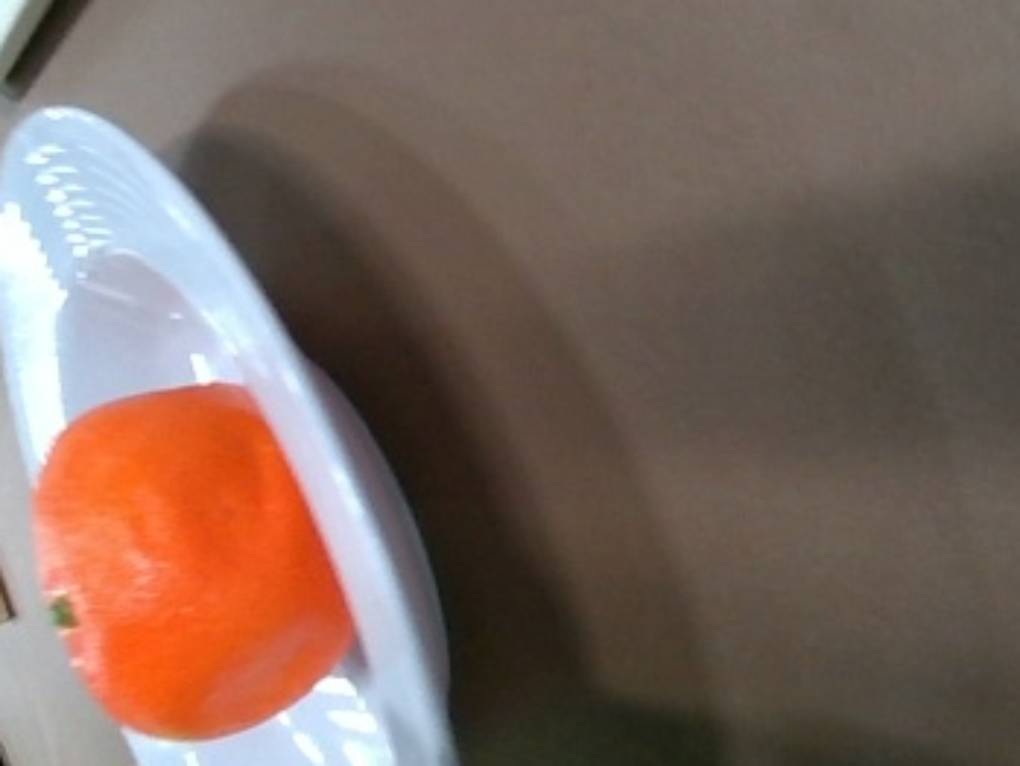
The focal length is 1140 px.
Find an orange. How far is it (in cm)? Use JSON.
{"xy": [188, 559], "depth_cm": 20.6}
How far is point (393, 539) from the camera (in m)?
0.178
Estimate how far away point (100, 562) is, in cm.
21.1
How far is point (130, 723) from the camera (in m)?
0.226
